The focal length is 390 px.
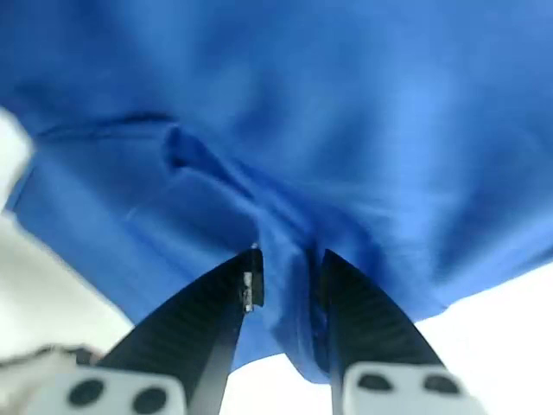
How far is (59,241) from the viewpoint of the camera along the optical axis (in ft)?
0.454

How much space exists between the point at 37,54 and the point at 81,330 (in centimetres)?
11.4

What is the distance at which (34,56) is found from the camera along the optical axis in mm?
107

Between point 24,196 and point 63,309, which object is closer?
point 24,196

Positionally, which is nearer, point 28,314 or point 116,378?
point 116,378

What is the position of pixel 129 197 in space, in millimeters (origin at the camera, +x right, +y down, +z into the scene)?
(-50, -3, 126)

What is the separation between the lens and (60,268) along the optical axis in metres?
0.151

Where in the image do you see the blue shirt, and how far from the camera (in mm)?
(285, 258), 132 mm

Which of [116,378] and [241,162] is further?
[241,162]

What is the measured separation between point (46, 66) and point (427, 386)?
0.123m

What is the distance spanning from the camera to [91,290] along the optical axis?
0.509 feet

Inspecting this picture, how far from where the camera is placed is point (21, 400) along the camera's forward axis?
0.175 metres

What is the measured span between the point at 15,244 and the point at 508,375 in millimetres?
198

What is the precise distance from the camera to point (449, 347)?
15.0 centimetres

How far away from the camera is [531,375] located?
0.502 feet

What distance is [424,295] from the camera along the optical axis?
0.133 metres

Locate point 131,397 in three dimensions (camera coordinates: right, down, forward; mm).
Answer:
(-27, 34, 70)

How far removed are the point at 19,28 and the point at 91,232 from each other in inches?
2.54
